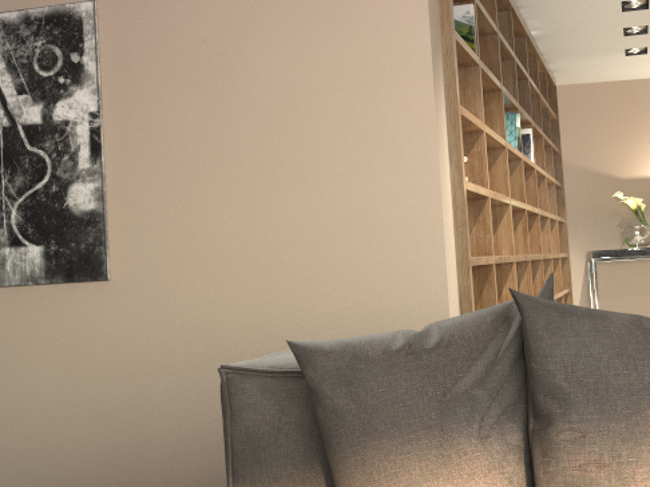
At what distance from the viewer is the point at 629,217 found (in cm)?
1137

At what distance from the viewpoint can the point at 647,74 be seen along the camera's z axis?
11.1 metres

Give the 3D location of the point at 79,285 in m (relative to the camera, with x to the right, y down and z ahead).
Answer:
(-1.02, 0.17, 4.88)

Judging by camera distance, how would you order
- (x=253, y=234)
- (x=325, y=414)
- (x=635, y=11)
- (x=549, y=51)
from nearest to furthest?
1. (x=325, y=414)
2. (x=253, y=234)
3. (x=635, y=11)
4. (x=549, y=51)

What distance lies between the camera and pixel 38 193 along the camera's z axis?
4.90 meters

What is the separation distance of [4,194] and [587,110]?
765 cm

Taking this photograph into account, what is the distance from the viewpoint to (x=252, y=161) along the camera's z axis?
15.4 ft

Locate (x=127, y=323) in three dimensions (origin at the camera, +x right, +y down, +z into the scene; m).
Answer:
(-0.81, 0.32, 4.82)

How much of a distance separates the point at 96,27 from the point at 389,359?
3.26m

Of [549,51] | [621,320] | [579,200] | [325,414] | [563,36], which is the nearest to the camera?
[621,320]

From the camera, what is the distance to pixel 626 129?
1138cm

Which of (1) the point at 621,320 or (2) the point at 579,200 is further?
(2) the point at 579,200

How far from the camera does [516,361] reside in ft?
6.30

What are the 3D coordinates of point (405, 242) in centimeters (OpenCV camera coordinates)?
(31, 0, 451)

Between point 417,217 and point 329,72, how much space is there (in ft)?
2.20

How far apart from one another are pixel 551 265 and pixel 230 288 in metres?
4.98

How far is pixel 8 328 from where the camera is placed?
4.97m

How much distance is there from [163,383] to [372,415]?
9.68ft

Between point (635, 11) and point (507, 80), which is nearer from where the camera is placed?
point (507, 80)

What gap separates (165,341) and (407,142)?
1271mm

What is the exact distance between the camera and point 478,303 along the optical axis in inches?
223

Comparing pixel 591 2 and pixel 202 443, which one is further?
pixel 591 2

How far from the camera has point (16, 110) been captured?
4933 millimetres
